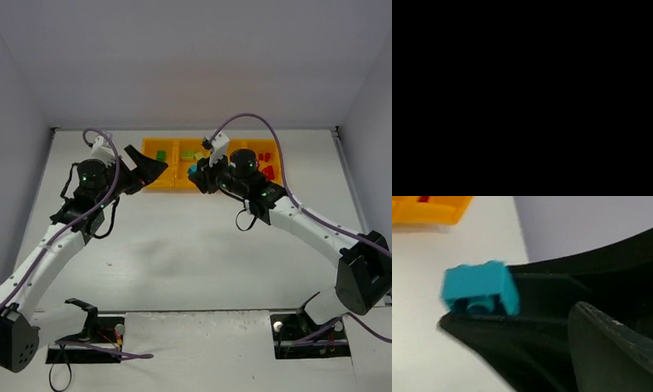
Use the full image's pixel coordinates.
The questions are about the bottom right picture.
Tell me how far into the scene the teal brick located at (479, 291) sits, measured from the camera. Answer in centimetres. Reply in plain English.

The teal brick located at (479, 291) lies at roughly 19.8 cm from the camera.

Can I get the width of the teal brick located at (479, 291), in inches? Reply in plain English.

The teal brick located at (479, 291) is approximately 1.0 in in width.

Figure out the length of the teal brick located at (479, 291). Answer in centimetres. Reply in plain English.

In real life, the teal brick located at (479, 291) is about 3.8 cm long.

